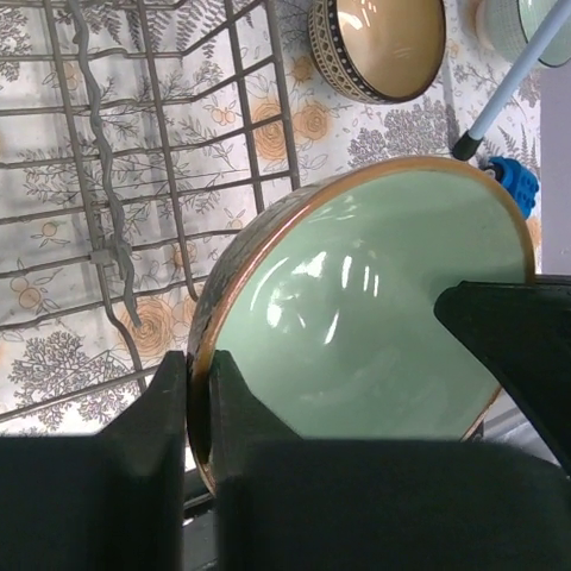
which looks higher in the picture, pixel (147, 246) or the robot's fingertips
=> pixel (147, 246)
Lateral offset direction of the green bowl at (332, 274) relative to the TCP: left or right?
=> right
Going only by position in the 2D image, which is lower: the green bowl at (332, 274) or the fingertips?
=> the fingertips
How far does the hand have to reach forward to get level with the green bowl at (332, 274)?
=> 36 mm
